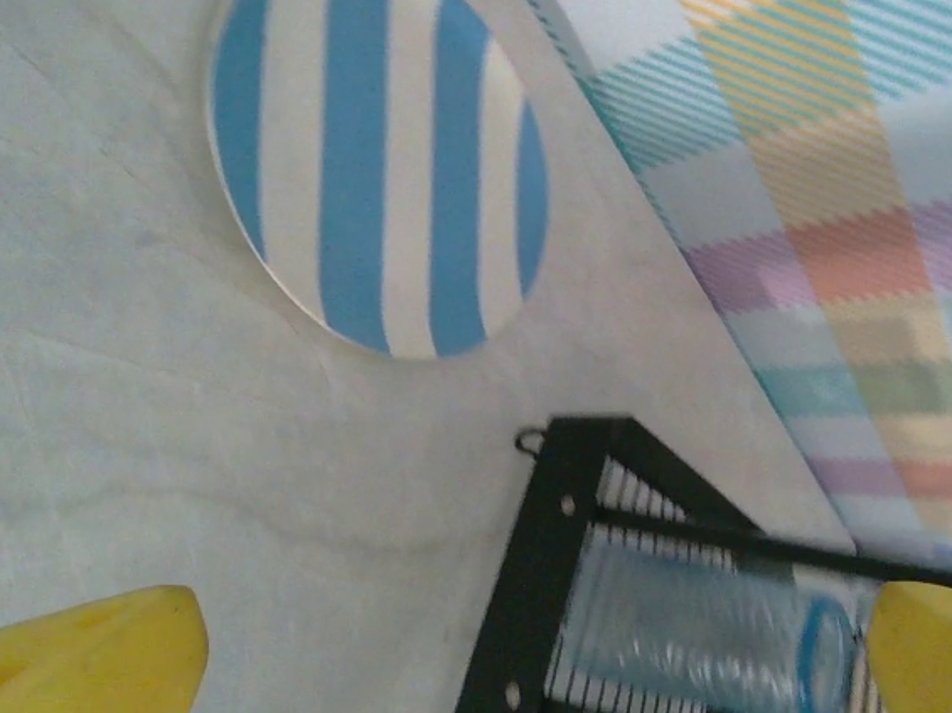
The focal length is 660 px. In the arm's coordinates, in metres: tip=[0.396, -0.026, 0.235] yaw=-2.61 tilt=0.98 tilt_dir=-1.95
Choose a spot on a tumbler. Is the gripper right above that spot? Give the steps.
Tumbler: at (689, 637)
Where the gripper would land: (69, 506)
Error right in the picture: about 0.253 m
Error up in the picture: about -0.085 m
Picture right, in the arm's axes = (cos(yaw), sin(yaw)) = (cos(-2.61), sin(-2.61)) = (-0.862, -0.507)
Picture up, in the arm's axes = (-sin(yaw), cos(yaw)) = (0.507, -0.862)
Move = error right * picture right + error up * picture up = 0.253 * (-0.862, -0.507) + (-0.085) * (0.507, -0.862) = (-0.261, -0.055) m
Target = tip + move = (0.396, -0.026) + (-0.261, -0.055) = (0.135, -0.081) m
Distance to move = sqrt((-0.261)^2 + (-0.055)^2) = 0.267 m
Lined up (within 0.02 m)? 0.267 >= 0.02, so no
